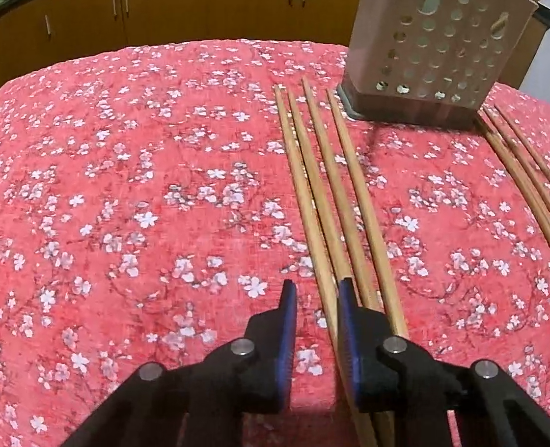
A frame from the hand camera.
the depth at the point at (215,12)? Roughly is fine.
The point at (215,12) sits about 40 in away.
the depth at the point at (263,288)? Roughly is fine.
The point at (263,288) sits about 5 in away.
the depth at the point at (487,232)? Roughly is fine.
The point at (487,232) sits about 6 in away.
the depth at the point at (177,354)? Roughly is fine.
The point at (177,354) sits about 4 in away.
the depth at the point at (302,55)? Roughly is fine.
The point at (302,55) sits about 11 in away.
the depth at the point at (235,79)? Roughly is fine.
The point at (235,79) sits about 10 in away.
